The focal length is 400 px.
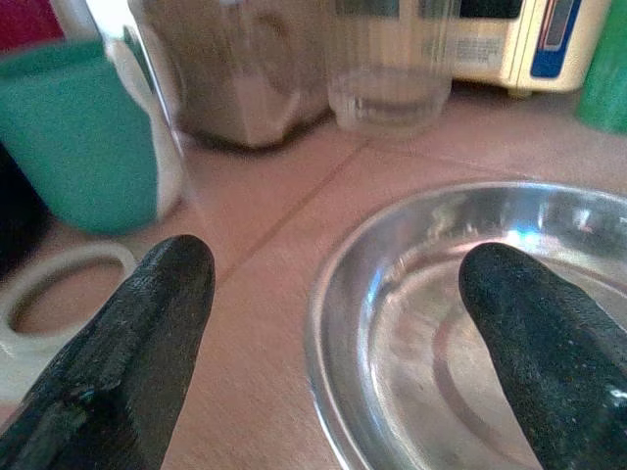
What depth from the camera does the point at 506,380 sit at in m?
0.08

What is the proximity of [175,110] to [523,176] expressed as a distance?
0.809 feet

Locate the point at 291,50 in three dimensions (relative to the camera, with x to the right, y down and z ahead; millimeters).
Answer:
(-16, -119, 255)

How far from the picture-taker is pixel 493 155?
263 mm

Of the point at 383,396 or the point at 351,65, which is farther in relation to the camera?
the point at 351,65

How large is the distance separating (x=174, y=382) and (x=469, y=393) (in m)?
0.11

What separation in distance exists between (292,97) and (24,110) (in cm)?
15.5

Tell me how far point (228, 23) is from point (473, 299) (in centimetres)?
21.3

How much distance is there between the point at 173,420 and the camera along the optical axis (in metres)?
0.08

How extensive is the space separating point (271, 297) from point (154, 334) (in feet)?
0.40

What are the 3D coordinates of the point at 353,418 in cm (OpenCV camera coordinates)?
(1.3, 6.3, 13.4)

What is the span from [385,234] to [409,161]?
0.335 feet

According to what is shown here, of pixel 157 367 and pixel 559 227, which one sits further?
pixel 559 227

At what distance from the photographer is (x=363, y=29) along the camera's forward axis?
0.27 metres

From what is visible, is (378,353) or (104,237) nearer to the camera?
(378,353)

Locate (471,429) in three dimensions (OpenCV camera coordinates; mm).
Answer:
(52, 65, 131)

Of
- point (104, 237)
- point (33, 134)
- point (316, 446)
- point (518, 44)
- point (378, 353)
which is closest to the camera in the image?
point (316, 446)

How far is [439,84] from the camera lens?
0.28m

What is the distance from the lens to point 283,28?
0.801 ft

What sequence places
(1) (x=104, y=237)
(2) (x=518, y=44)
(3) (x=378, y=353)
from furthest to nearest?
(2) (x=518, y=44) > (1) (x=104, y=237) > (3) (x=378, y=353)

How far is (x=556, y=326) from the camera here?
0.07 metres

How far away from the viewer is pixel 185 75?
10.59 inches

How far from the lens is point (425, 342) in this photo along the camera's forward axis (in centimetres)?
15.9
